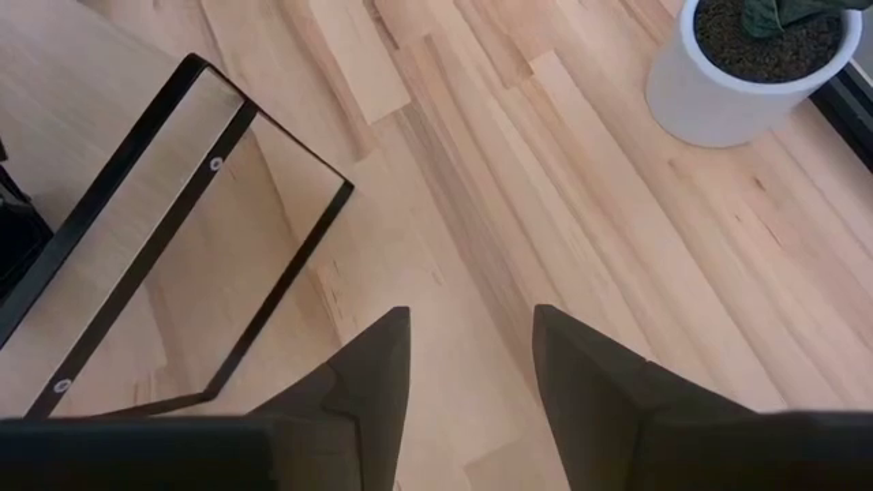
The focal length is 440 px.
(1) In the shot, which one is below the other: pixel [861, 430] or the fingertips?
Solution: pixel [861, 430]
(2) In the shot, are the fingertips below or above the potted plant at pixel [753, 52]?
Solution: below
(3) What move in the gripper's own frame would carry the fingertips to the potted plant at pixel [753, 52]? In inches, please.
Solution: 7.1 to the right, then 2.9 up, then 7.4 forward
